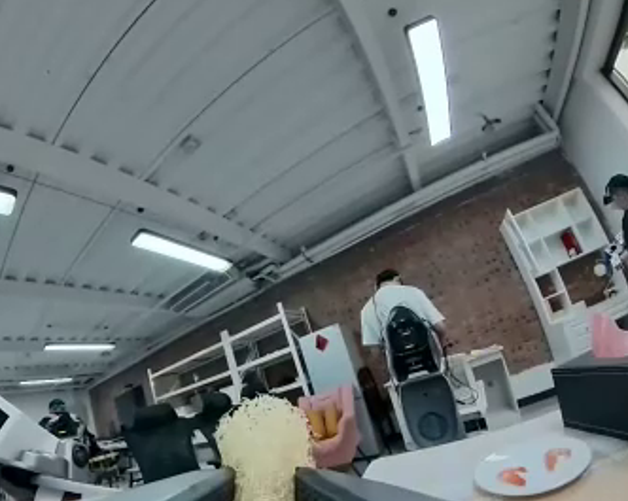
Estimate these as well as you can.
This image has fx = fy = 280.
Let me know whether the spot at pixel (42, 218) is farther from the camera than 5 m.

no

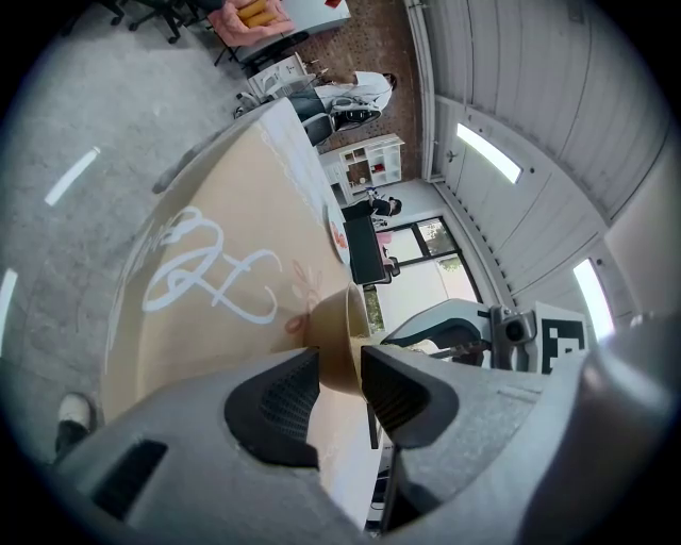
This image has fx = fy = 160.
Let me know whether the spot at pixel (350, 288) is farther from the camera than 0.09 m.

yes

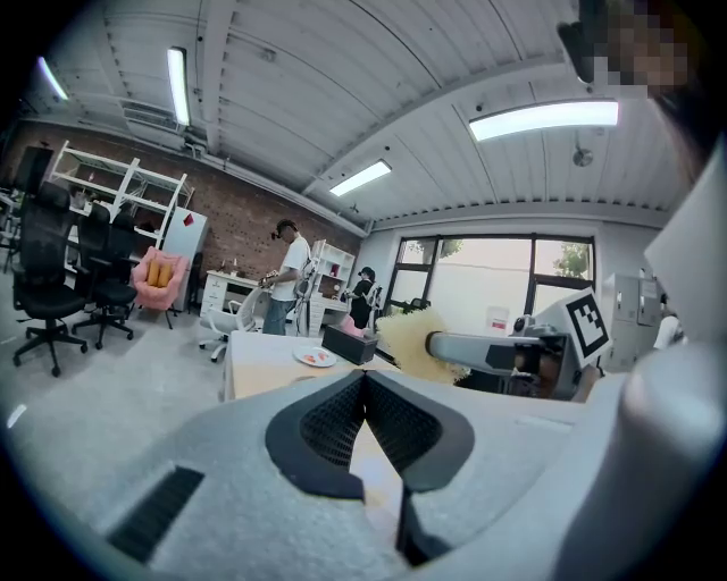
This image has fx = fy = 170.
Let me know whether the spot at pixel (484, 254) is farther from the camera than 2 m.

yes

